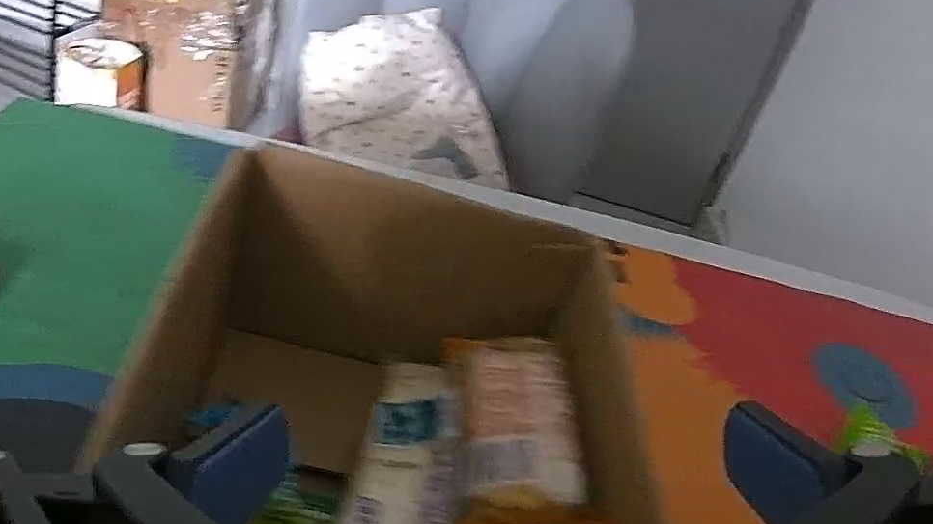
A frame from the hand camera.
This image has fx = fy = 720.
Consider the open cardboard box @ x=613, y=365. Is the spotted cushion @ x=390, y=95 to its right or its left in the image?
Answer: Left
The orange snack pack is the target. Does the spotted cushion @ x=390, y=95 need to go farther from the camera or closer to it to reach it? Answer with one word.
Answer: Closer
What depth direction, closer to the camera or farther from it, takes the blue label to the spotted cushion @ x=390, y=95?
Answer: Farther
